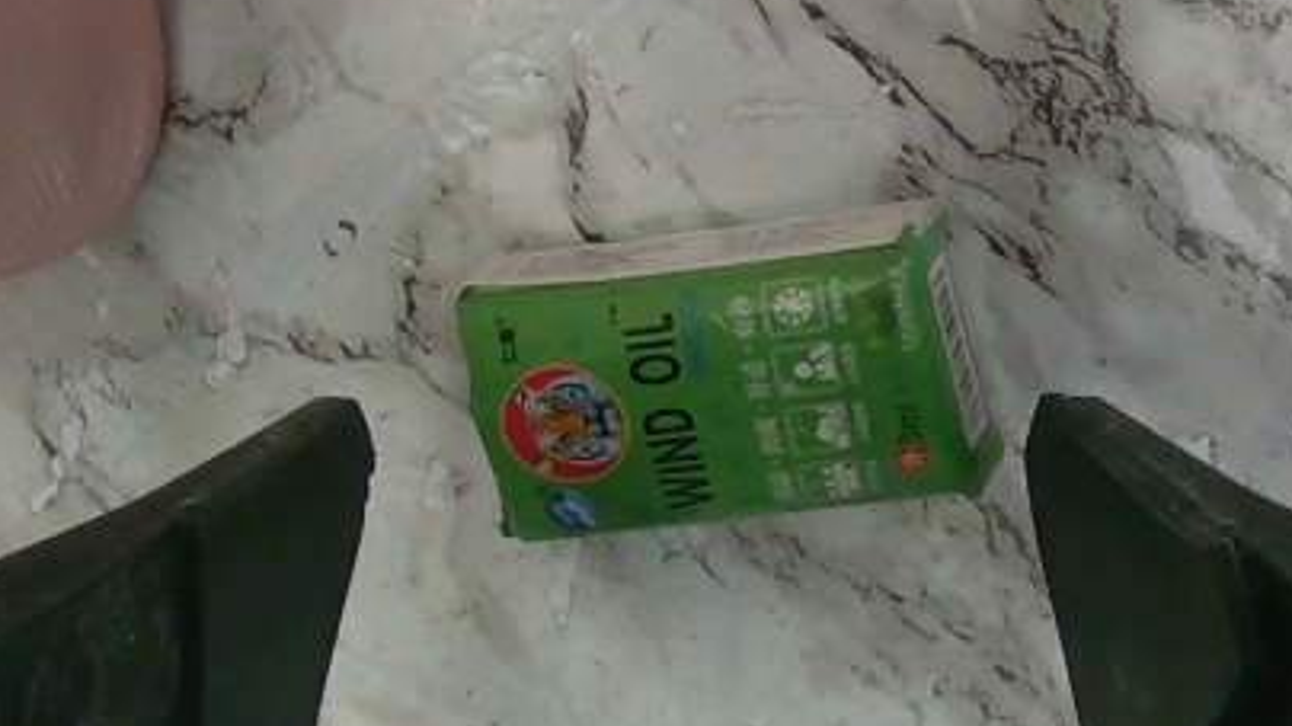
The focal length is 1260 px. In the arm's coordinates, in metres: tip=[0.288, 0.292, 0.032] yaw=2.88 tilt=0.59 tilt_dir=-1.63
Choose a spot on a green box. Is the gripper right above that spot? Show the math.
Green box: pixel (753, 369)
Spot straight below the gripper: (696, 415)
Gap right in the picture ~ 0.007 m
Gap up in the picture ~ 0.008 m
Picture right, in the arm's axes = (cos(yaw), sin(yaw)) = (cos(2.88), sin(2.88)) = (-0.966, 0.259)
Picture up, in the arm's axes = (-sin(yaw), cos(yaw)) = (-0.259, -0.966)
Move = gap right * picture right + gap up * picture up = 0.007 * (-0.966, 0.259) + 0.008 * (-0.259, -0.966) = (-0.009, -0.006) m
Target = tip + move = (0.288, 0.292) + (-0.009, -0.006) = (0.279, 0.286) m
Distance to move = sqrt((-0.009)**2 + (-0.006)**2) = 0.011 m
Lined up (within 0.02 m)? 0.011 < 0.02, so yes
